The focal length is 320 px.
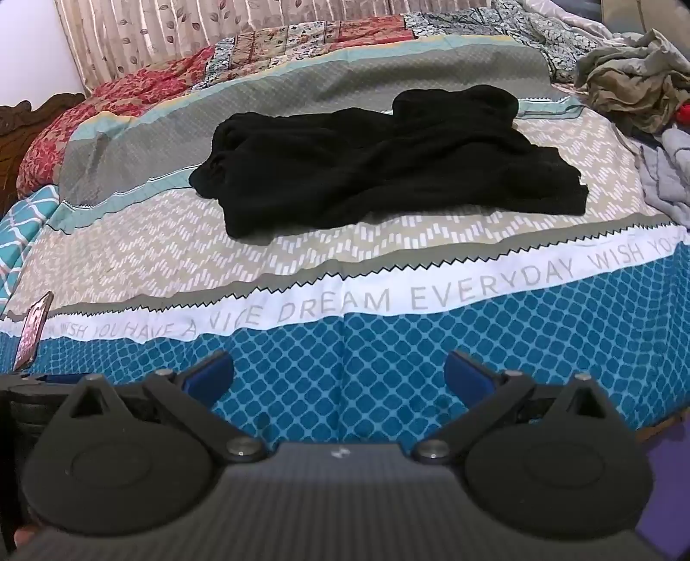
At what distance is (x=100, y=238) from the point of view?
18.08 inches

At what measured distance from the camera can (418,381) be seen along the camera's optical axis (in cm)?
18.3

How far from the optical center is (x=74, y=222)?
1.930 feet

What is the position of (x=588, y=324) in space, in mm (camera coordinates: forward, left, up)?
(169, -163, -31)

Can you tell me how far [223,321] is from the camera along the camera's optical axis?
0.849 feet

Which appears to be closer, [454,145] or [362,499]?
[362,499]

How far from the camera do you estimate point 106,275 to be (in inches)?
14.22

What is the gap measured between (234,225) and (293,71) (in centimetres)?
46.0

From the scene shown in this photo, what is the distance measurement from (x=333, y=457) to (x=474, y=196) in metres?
0.270

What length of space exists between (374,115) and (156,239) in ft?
1.101

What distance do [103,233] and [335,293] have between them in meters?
0.500

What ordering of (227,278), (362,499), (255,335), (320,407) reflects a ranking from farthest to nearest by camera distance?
(227,278), (255,335), (320,407), (362,499)

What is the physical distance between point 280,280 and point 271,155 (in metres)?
0.171

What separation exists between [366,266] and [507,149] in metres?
0.204

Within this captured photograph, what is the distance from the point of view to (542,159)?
0.898ft

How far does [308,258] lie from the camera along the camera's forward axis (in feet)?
0.935

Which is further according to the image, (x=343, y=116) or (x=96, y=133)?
(x=96, y=133)

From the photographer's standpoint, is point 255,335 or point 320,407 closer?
point 320,407

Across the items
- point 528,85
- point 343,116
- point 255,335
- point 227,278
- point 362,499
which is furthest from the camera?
point 528,85

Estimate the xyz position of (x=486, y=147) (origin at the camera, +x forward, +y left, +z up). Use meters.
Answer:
(0.292, -0.146, 0.134)

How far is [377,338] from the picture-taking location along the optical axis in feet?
0.690

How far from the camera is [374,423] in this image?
0.555 feet

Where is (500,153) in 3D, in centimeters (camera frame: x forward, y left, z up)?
(28.9, -16.1, 12.9)
